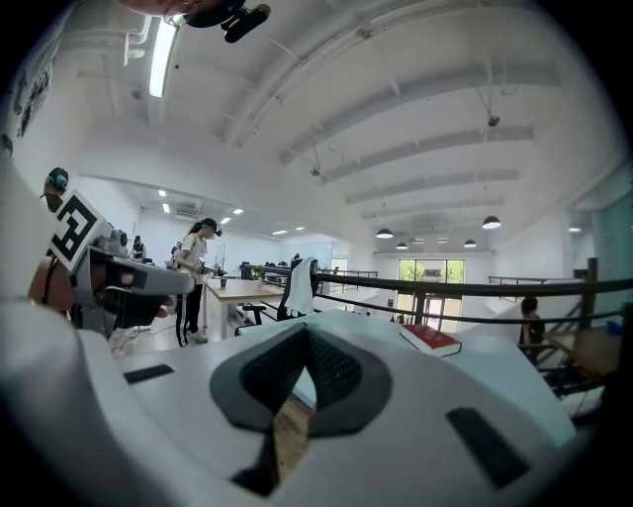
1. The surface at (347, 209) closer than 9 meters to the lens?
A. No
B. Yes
B
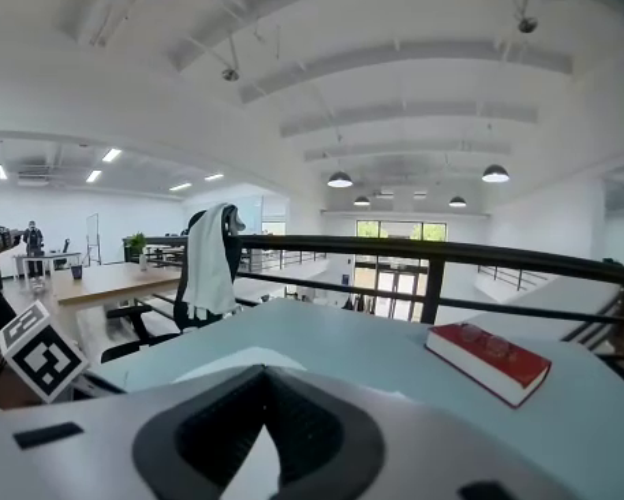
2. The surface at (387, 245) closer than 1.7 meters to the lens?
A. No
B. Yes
B
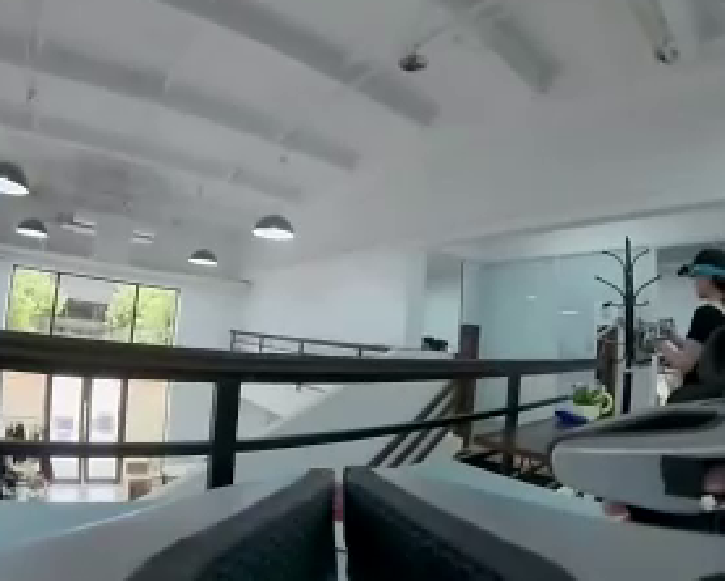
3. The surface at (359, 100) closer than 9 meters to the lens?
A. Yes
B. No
A
